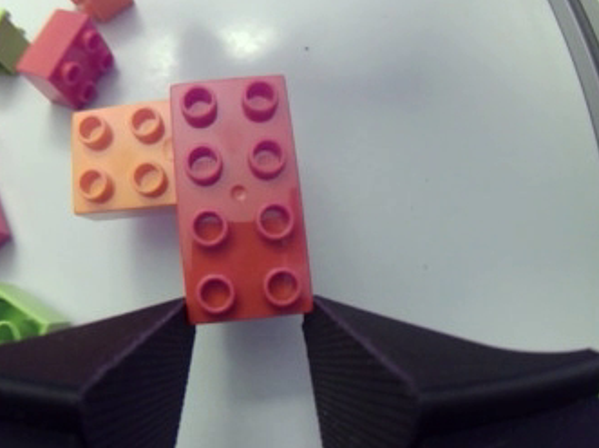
From the camera's point of view, which is nearer: the spot at pixel x=183, y=244 or the spot at pixel x=357, y=174?
spot at pixel x=183, y=244

does the spot at pixel x=243, y=329 exceed 10 centimetres in distance from the camera
Yes or no?
Yes.

How far back from the lens is the spot at pixel x=227, y=167? I need it in cm. No need to be exact. Digits only.
10

Please report the distance between the lens and the spot at pixel x=60, y=270. I need it in cm. No need to be exact. Digits only.
14

Give the depth of the spot at pixel x=373, y=329 relative to the camera. I need it in cm. No need to be exact. Digits only.
7

Need depth of the spot at pixel x=534, y=279 from the camera. I need it in cm. No need to be exact. Digits only.
15

How far is the spot at pixel x=227, y=167 located from the spot at pixel x=183, y=244? I need it in cm. No need to be exact. Digits only.
2

